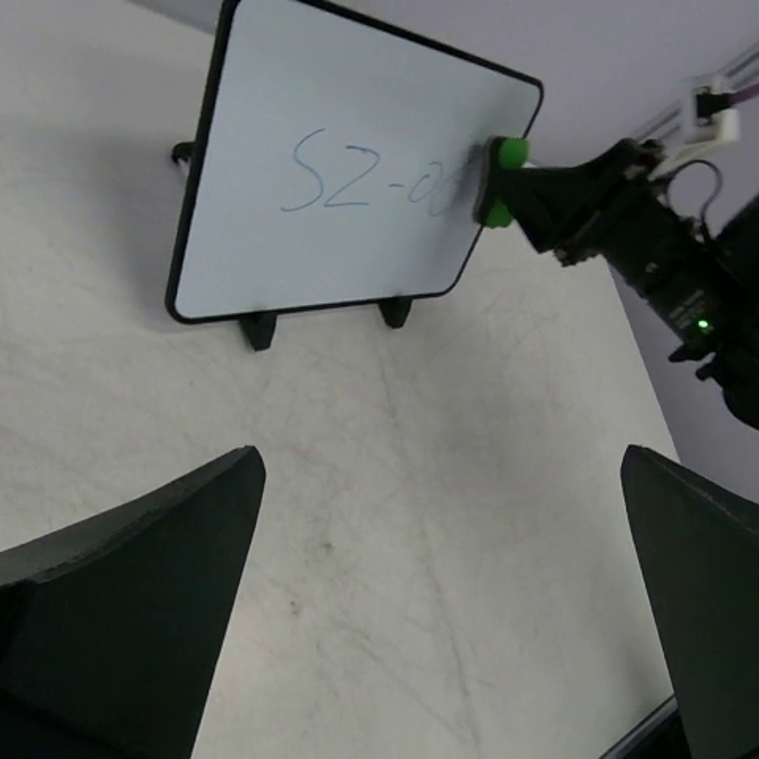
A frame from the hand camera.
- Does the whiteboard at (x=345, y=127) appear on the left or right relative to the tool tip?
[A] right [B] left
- B
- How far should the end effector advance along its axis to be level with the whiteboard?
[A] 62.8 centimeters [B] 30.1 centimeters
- B
